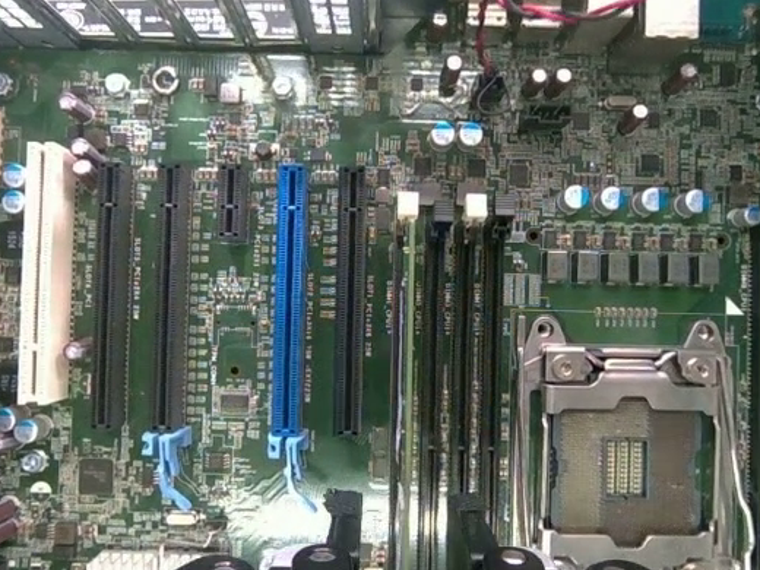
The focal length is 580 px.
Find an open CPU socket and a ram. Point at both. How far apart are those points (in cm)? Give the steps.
Open CPU socket: at (627, 450), depth ~ 19.8 cm
Ram: at (408, 377), depth ~ 19.5 cm
Offset in the image plane ~ 8.0 cm
Depth offset = 19.8 - 19.5 = 0.3 cm
Distance = sqrt(offset in the image plane**2 + depth offset**2) = sqrt(8.0**2 + 0.3**2) = 8.0 cm
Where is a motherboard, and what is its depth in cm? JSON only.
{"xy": [231, 333], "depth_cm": 20.2}
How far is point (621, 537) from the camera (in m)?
0.197
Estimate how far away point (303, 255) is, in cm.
19.6
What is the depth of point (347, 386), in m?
0.198
